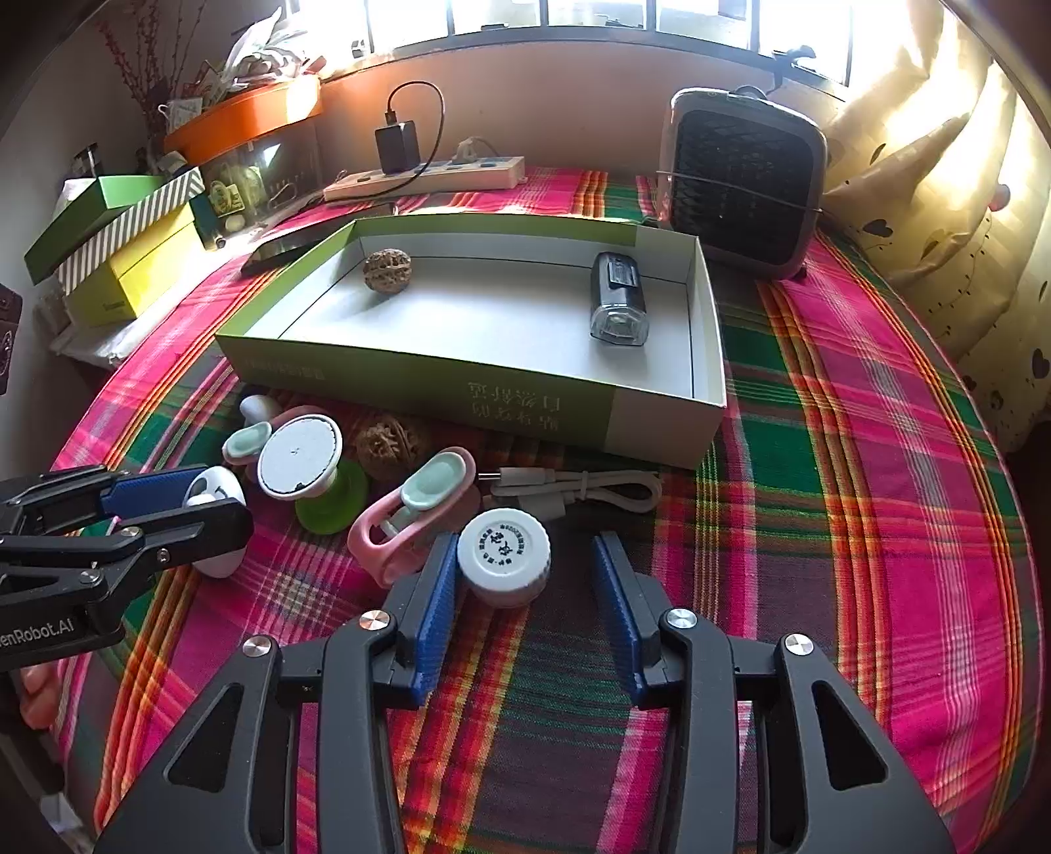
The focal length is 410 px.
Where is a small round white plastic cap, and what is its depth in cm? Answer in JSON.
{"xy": [505, 550], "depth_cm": 11.1}
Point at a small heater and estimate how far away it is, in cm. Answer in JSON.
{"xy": [742, 164], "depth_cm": 18.7}
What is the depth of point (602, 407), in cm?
13.1
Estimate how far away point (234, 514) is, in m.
0.112
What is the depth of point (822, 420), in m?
0.157
